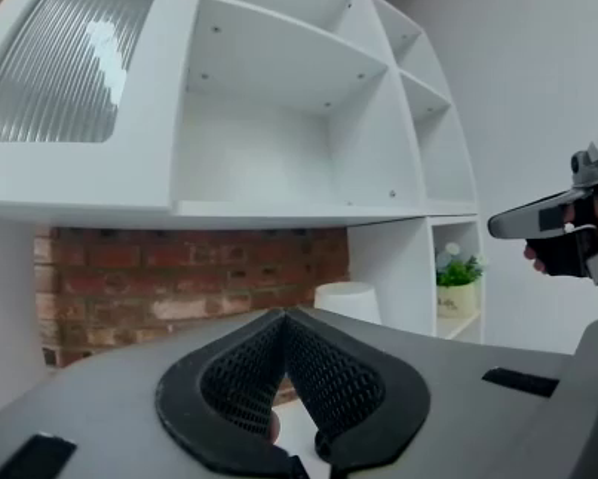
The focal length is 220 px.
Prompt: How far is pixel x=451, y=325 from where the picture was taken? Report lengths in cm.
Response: Looks like 46.2 cm.

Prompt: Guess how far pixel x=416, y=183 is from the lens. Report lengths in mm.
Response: 381 mm.

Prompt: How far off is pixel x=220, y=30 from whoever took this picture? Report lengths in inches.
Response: Roughly 10.0 in from the viewpoint.

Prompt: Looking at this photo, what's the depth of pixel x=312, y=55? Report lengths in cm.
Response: The camera is 34.1 cm from pixel x=312, y=55.

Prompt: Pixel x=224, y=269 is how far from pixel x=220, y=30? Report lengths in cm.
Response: They're about 48.3 cm apart.

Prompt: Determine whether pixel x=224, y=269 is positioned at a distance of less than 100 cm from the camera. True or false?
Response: true

